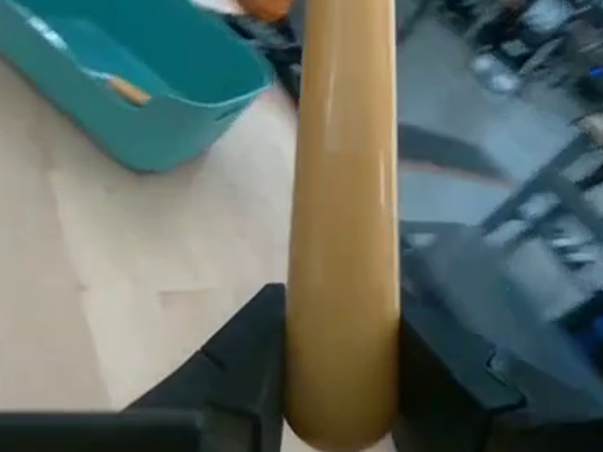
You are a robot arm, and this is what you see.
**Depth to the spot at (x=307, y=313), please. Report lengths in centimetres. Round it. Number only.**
9

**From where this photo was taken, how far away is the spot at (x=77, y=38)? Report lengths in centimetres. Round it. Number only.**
44

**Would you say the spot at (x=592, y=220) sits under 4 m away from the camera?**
yes

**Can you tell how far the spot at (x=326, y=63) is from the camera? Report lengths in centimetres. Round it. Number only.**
10

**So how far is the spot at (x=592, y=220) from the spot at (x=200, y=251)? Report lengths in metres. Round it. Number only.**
2.58

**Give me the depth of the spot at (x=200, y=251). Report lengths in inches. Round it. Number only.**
14

